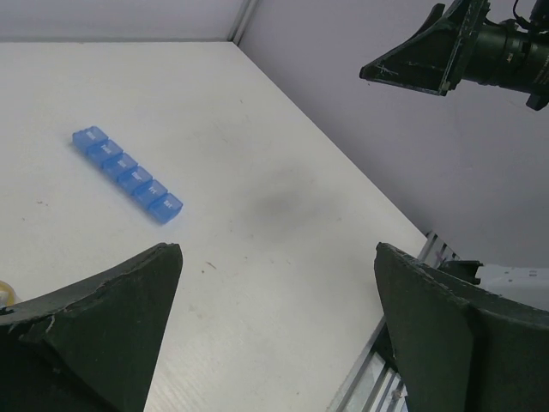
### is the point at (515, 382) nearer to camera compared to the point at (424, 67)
Yes.

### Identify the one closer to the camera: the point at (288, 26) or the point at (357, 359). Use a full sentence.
Comparing the point at (288, 26) with the point at (357, 359), the nearer to the camera is the point at (357, 359).

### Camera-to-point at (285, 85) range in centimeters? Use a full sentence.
The depth at the point at (285, 85) is 87.0 cm.

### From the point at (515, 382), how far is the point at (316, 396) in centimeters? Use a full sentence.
The 3D distance between the point at (515, 382) and the point at (316, 396) comes to 40.7 cm.

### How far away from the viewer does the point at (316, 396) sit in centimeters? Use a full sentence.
Seen from the camera, the point at (316, 396) lies at a depth of 41.5 cm.

